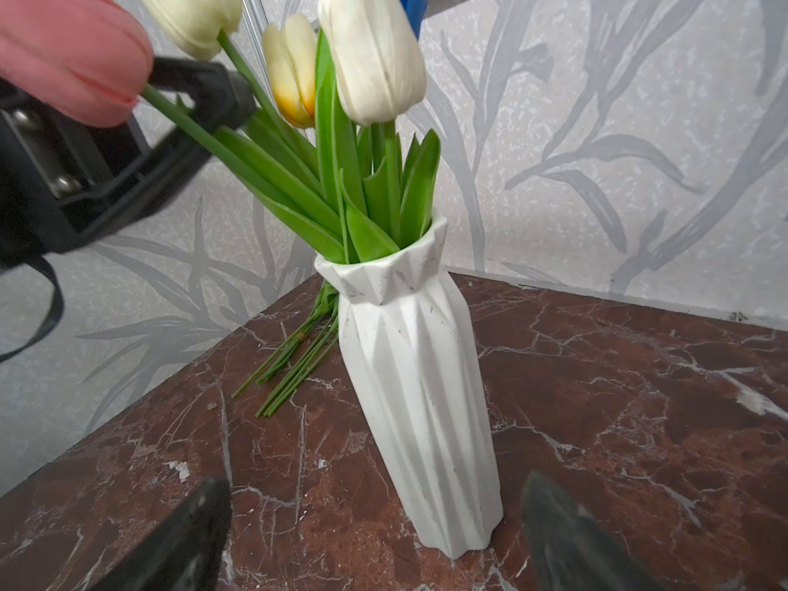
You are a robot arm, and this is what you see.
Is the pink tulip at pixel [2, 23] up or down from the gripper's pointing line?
up
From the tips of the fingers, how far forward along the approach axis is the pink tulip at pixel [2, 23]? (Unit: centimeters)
roughly 5.4 cm
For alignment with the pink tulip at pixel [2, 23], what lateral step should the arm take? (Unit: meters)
left 0.098 m
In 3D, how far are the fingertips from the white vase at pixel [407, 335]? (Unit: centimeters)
roughly 8.6 cm
